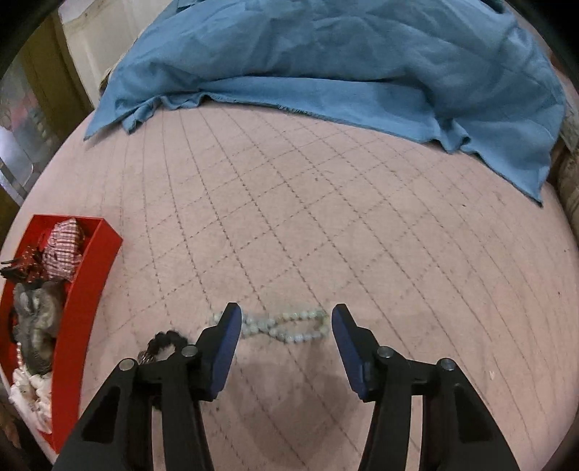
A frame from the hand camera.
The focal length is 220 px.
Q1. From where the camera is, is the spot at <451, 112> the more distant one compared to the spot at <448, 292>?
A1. yes

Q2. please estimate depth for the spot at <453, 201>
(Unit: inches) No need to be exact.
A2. 7 inches

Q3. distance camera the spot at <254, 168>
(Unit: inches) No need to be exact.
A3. 8 inches

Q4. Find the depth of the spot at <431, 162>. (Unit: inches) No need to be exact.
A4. 8 inches

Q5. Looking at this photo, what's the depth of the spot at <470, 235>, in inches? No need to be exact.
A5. 6 inches

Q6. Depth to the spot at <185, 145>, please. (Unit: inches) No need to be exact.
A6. 9 inches

